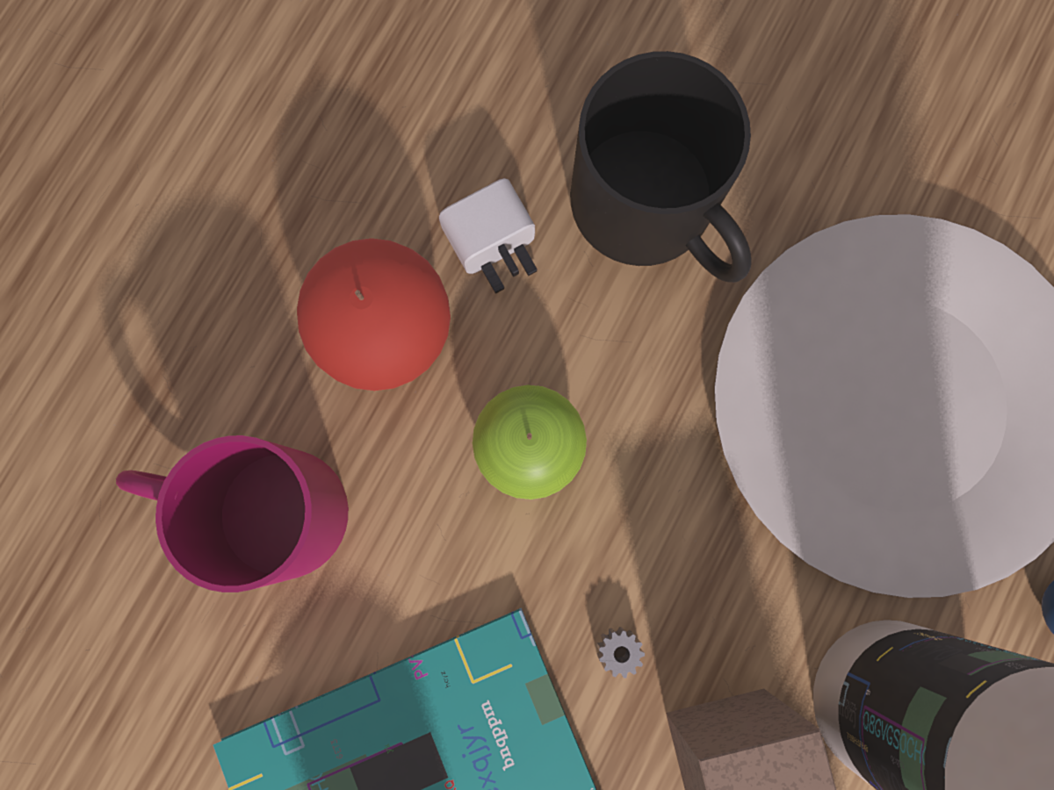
Question: Estimate how far from the lens the gear at (627, 658) is. Answer in inches. Reply in plain English.
Answer: Measured from the camera, the gear at (627, 658) is 18.6 in away.

Question: The surface at (219, 455) from the plate at (896, 405), distance? Answer in inches. Reply in plain English.
Answer: The surface at (219, 455) and the plate at (896, 405) sit about 14.8 in from each other.

Question: I want to know how far the plate at (896, 405) is from the camera. Answer in inches. Reply in plain English.
Answer: The depth at the plate at (896, 405) is 19.8 in.

Question: Can you tell how far the mug at (661, 160) is from the camera? Answer in inches. Reply in plain English.
Answer: The mug at (661, 160) appears at a camera distance of 20.7 in.

Question: What's nearer the camera in this picture, the surface at (563, 21) or the surface at (219, 455)? Reply in plain English.
Answer: Looking at the surface at (563, 21) and the surface at (219, 455), the camera sits closer to the surface at (219, 455).

Question: How far from the camera would you say the surface at (385, 266) is? Answer in inches. Reply in plain English.
Answer: The distance between the lens and the surface at (385, 266) is 17.6 in.

Question: What's the range from the camera to the surface at (985, 519)? Answer in inches. Reply in plain English.
Answer: From the lens, the surface at (985, 519) is about 19.2 in away.

Question: Depth to the surface at (867, 507), please. Answer in inches. Reply in plain English.
Answer: The range from the camera to the surface at (867, 507) is 19.5 in.

